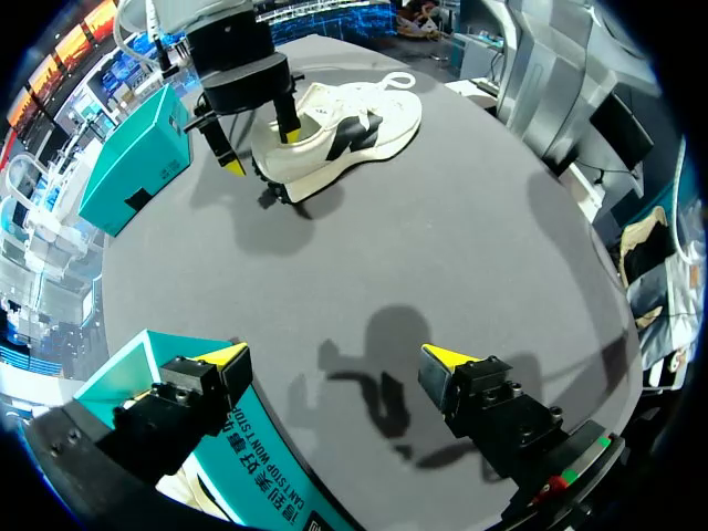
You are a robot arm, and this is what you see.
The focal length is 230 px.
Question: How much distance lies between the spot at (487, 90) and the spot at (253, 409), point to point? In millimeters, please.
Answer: 1301 millimeters

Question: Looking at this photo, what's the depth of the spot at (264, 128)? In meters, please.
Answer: 0.233 meters

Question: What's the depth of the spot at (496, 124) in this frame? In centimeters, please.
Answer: 34.5 centimeters

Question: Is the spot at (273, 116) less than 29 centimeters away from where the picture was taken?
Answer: No

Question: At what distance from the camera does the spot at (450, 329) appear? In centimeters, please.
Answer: 24.3 centimeters

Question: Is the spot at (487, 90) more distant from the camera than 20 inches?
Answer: Yes

